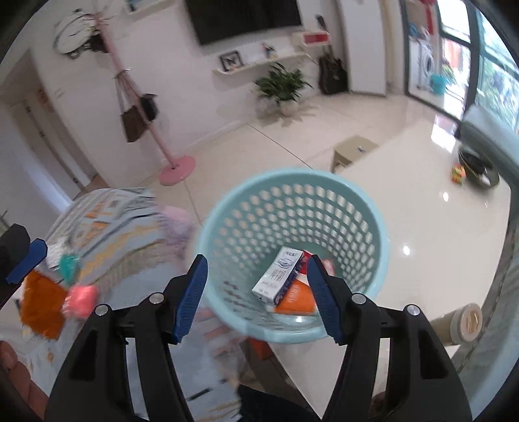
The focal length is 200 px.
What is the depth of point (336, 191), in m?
0.307
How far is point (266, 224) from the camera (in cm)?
40.1
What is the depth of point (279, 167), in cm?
134.9
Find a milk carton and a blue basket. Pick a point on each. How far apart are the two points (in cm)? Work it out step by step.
Milk carton: at (280, 278), depth ≈ 39.6 cm
Blue basket: at (376, 269), depth ≈ 19.7 cm
Gap across the image ≈ 11.6 cm
Depth gap = 39.6 - 19.7 = 19.9 cm
Total distance = √(gap across the image² + depth gap²) = √(11.6² + 19.9²) = 23.0 cm
